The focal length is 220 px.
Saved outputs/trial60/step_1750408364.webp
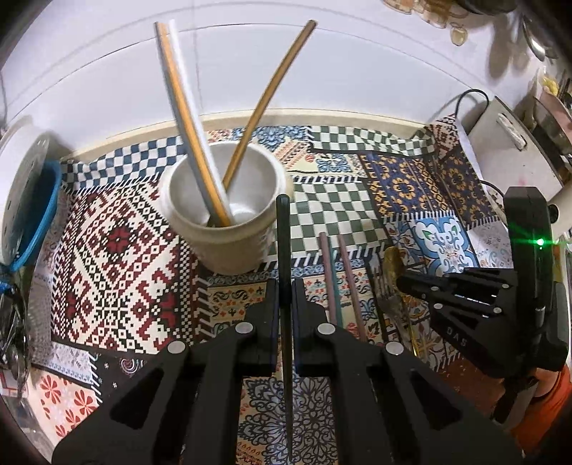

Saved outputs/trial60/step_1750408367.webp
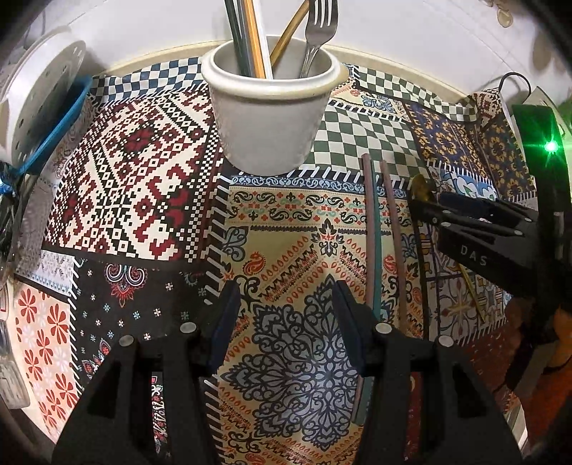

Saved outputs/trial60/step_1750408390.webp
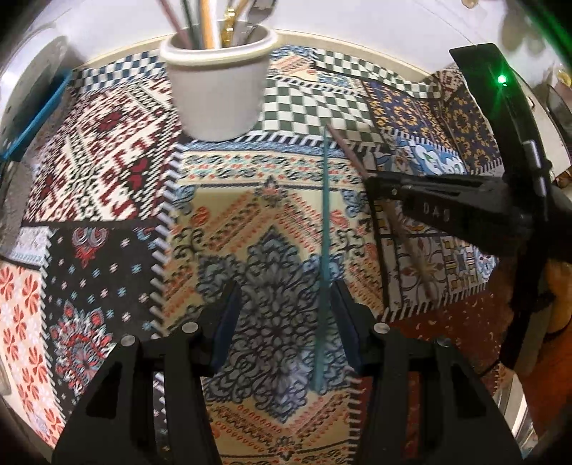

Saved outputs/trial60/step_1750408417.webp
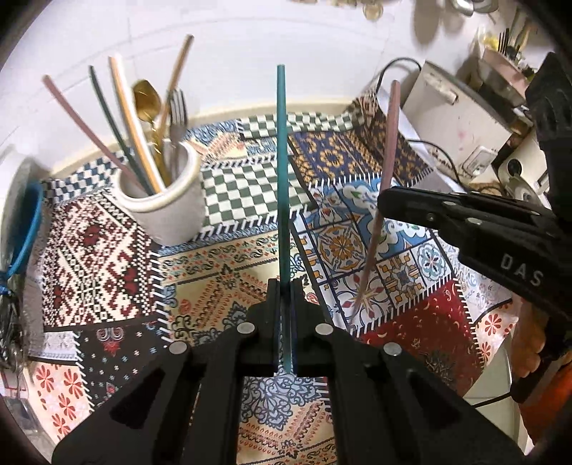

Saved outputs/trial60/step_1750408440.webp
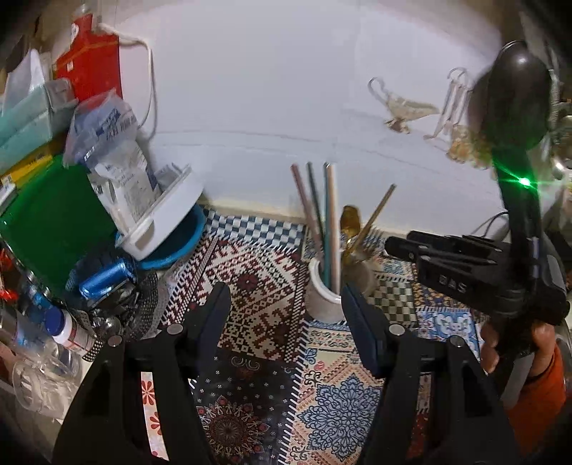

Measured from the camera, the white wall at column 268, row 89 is 11 in away.
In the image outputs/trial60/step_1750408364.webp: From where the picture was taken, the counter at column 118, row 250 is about 8 in away.
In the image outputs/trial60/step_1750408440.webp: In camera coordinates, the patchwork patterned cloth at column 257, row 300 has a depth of 14 in.
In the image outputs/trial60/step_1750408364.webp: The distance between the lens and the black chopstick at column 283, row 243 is 4 in.
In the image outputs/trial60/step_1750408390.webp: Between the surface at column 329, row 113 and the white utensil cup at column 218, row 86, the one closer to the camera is the white utensil cup at column 218, row 86.
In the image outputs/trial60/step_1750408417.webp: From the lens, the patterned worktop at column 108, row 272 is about 8 in away.
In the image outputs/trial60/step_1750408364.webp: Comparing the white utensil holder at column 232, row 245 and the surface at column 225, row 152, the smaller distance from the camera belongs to the white utensil holder at column 232, row 245.
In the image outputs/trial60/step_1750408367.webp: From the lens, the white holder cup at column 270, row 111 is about 4 in away.
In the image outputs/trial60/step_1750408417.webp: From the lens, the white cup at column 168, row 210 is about 7 in away.
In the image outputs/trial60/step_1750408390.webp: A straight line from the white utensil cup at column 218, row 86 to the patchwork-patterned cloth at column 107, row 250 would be 6 in long.
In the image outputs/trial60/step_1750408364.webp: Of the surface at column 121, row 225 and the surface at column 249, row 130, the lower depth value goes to the surface at column 249, row 130.
